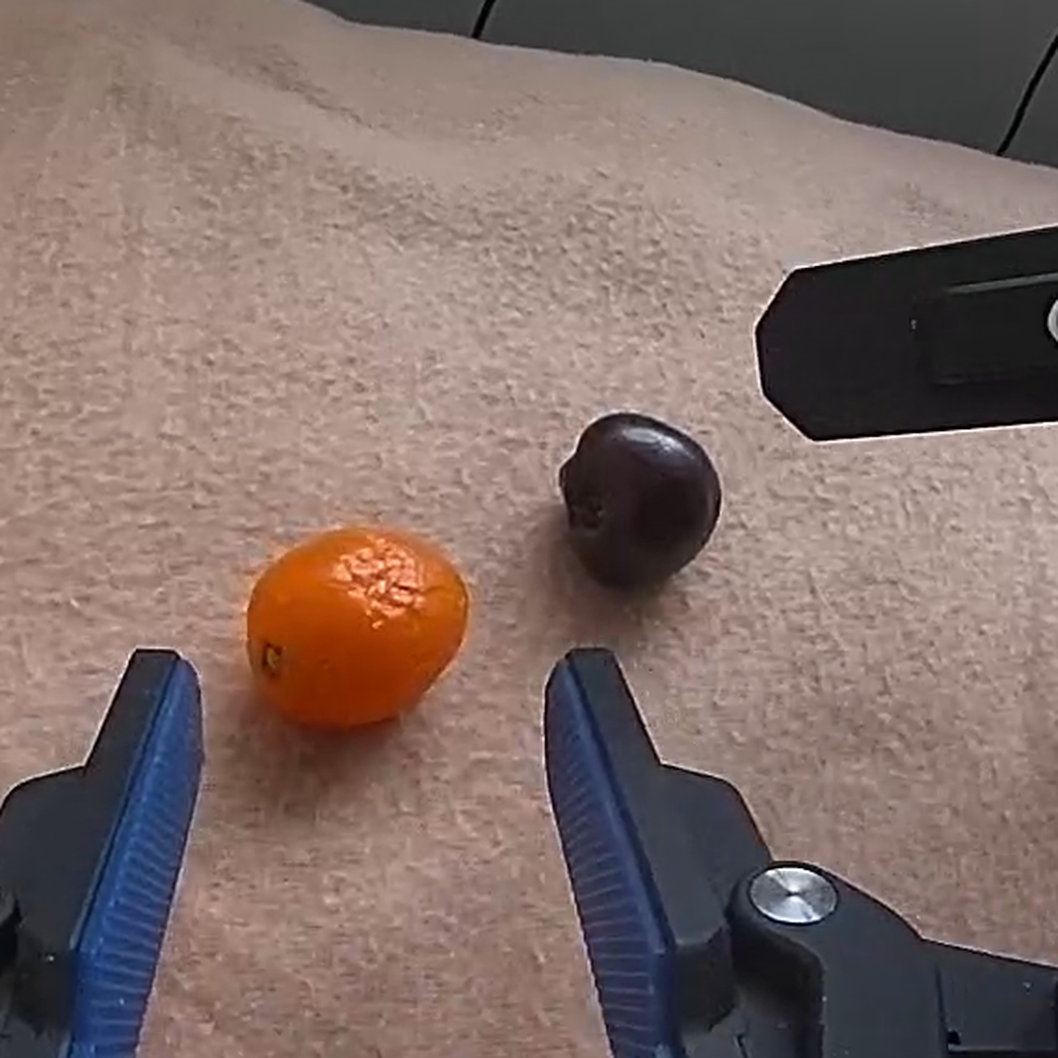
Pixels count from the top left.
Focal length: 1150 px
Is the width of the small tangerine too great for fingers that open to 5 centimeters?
No.
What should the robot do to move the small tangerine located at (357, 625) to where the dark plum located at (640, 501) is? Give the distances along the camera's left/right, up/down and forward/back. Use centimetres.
Right 3.9 centimeters, then up 1.2 centimeters, then forward 2.6 centimeters.
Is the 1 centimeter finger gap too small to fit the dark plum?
Yes.
